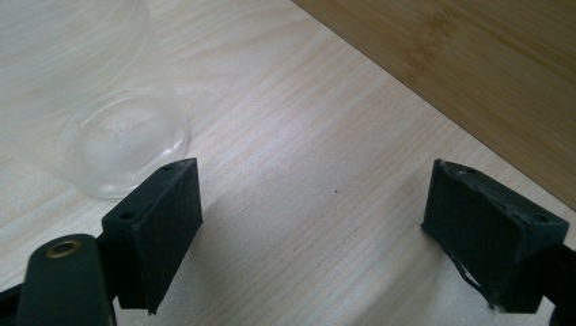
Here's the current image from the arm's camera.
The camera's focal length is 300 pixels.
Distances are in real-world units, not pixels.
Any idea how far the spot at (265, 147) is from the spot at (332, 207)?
35 millimeters
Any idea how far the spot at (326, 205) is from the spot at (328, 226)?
7 millimeters
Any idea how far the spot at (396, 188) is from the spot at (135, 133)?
100 millimeters
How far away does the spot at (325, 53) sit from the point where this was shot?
140 millimeters
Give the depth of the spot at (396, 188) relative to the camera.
107 millimeters
